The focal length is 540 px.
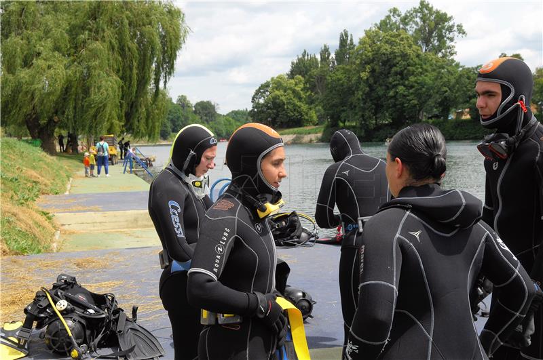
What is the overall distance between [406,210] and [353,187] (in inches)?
102

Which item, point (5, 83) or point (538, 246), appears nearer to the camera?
point (538, 246)

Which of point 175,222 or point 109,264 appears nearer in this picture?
point 175,222

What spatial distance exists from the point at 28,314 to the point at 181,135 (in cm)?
222

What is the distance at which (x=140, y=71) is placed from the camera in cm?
3434

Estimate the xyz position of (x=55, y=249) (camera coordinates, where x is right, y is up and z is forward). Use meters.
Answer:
(-4.67, -1.50, 11.71)

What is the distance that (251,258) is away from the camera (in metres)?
2.54

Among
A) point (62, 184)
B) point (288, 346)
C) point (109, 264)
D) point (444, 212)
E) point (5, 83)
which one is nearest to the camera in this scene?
point (444, 212)

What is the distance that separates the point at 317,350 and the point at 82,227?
10.8 metres

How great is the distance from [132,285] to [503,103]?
532cm

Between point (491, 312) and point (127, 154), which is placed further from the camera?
point (127, 154)

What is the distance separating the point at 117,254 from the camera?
8.94 metres

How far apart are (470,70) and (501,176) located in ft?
255

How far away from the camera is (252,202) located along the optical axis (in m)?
2.62

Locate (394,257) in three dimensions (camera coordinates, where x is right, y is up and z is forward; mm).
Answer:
(438, -275, 1919)

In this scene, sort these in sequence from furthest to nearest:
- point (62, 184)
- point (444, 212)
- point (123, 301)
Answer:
point (62, 184) → point (123, 301) → point (444, 212)

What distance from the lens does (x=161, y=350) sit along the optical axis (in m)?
4.81

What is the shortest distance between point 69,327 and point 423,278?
357cm

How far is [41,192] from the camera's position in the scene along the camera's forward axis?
60.4 feet

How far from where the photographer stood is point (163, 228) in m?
3.53

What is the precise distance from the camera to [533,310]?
97.7 inches

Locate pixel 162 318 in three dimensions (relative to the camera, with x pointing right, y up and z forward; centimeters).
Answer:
(-118, -150, 587)

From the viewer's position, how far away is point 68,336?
457 cm
